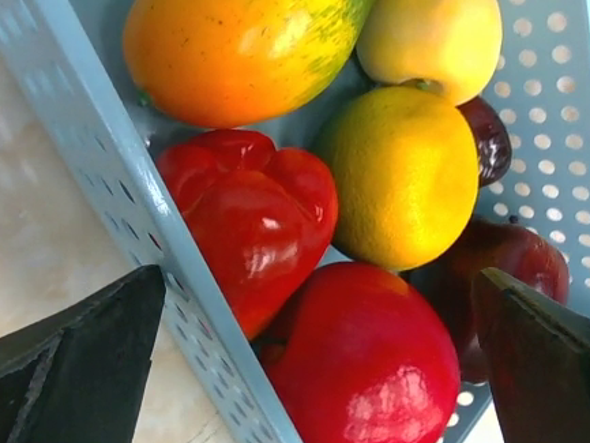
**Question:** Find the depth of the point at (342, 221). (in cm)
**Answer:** 20 centimeters

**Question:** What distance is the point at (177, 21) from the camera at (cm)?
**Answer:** 15 centimeters

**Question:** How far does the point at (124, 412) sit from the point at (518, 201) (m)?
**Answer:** 0.22 meters

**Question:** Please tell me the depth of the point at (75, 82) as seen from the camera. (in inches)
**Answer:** 4 inches

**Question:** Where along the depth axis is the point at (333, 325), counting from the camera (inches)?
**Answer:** 7 inches

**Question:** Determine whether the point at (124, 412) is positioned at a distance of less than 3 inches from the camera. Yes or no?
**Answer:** No

